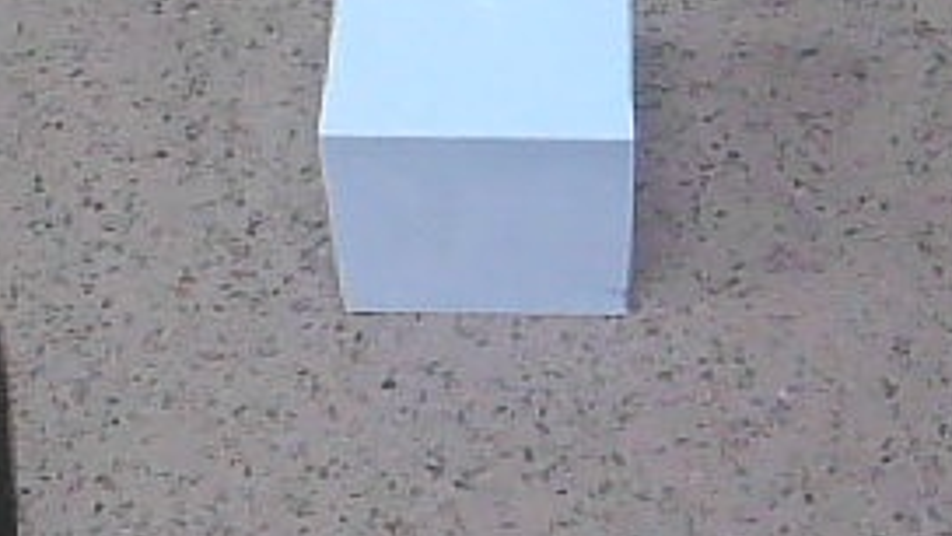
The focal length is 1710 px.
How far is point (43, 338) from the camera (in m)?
0.359
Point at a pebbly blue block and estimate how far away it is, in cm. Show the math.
Location: (474, 127)
Endpoints: (323, 112), (631, 112)
Size in pixels = 631 - 323 = 308 px
Physical size: about 5.7 cm
Depth = focal length * physical size / size in pixels = 1710 * 5.7 / 308 = 31.6 cm
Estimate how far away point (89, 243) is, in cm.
37.4
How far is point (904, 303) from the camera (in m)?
0.362
